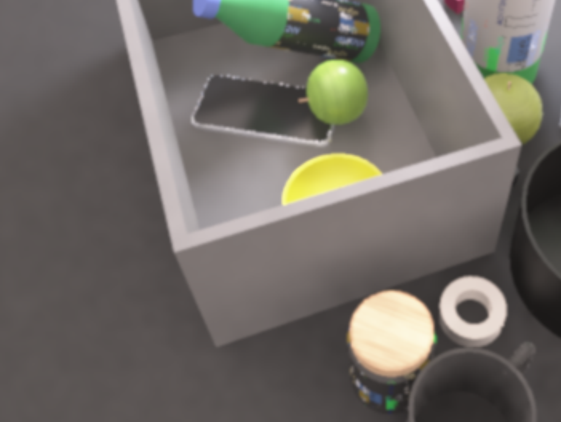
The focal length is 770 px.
> closest to cam between the point at <467, 192> and the point at <283, 119>? Use a full sentence.
Between the point at <467, 192> and the point at <283, 119>, the one that comes first in depth is the point at <467, 192>.
> What's the distance between the point at <557, 72> and the phone located at <259, 111>? Use a full sentence.
distance from the point at <557, 72> to the phone located at <259, 111> is roughly 32.5 centimetres
> Range to the phone located at <259, 111>? Use a full sentence.
The range from the camera to the phone located at <259, 111> is 80.0 centimetres.
> Work out how far the point at <270, 159> is from the camera's viewpoint. Use a full sentence.
The picture puts the point at <270, 159> at a depth of 77.8 centimetres.
> Depth reading at the point at <557, 72>? Use a full sentence.
From where the picture was taken, the point at <557, 72> is about 80.2 centimetres away.
> How far away does the point at <171, 5> sit from the point where this was shot? Use a full sentence.
The camera sees the point at <171, 5> at a depth of 84.2 centimetres.
